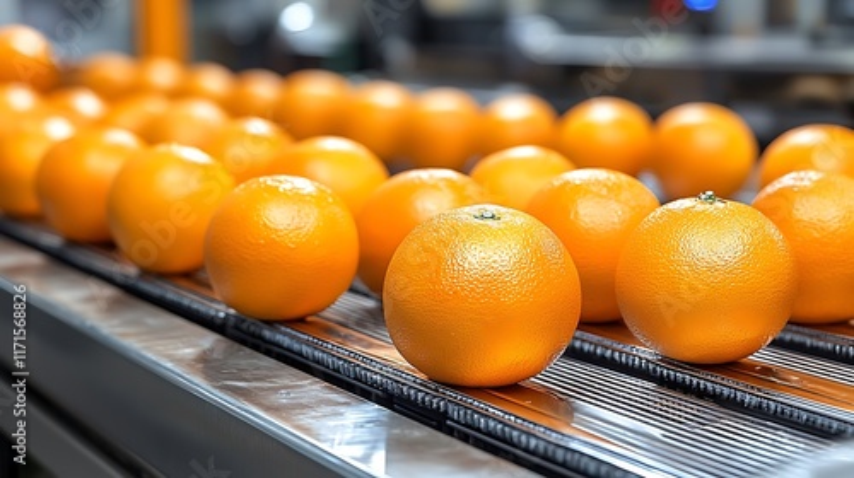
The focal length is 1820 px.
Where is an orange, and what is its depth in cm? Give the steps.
Pixel: (480, 297)
Edge pixels: (383, 301), (579, 292)
Span in pixels = √((579 - 383)² + (301 - 292)²) = 196 px
Physical span ≈ 7.7 cm
Depth = focal length · physical span / span in pixels = 1820 · 7.7 / 196 = 71.5 cm
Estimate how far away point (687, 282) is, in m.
0.727
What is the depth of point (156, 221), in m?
0.906
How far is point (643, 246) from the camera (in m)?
0.744
